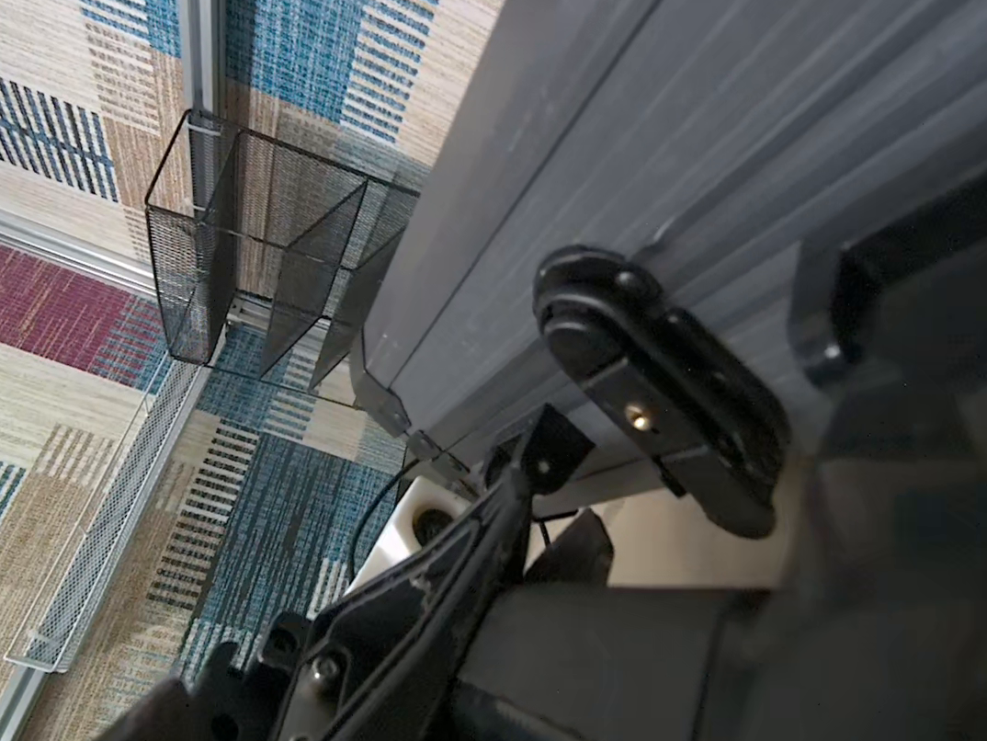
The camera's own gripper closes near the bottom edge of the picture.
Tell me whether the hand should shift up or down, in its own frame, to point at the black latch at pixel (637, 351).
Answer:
Up
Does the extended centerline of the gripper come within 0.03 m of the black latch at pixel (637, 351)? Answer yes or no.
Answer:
No
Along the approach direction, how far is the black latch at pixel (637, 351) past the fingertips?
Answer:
Around 32 mm
